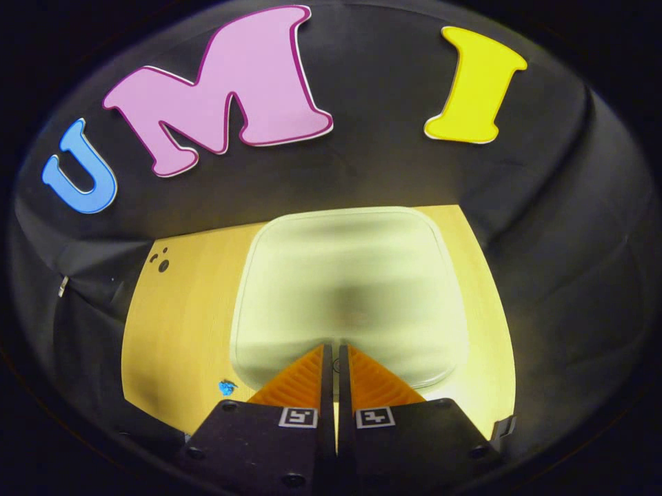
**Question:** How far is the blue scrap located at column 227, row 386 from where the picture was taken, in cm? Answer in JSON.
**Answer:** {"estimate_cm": 36.1}

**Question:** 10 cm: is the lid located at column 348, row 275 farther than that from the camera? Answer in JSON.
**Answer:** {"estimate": true}

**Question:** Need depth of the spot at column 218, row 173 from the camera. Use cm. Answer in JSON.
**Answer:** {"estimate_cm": 36.2}

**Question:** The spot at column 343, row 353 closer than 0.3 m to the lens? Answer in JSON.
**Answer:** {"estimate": true}

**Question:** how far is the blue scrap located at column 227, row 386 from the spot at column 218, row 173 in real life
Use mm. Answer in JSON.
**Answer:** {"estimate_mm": 516}

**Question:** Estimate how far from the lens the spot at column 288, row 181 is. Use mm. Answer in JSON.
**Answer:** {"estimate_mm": 416}

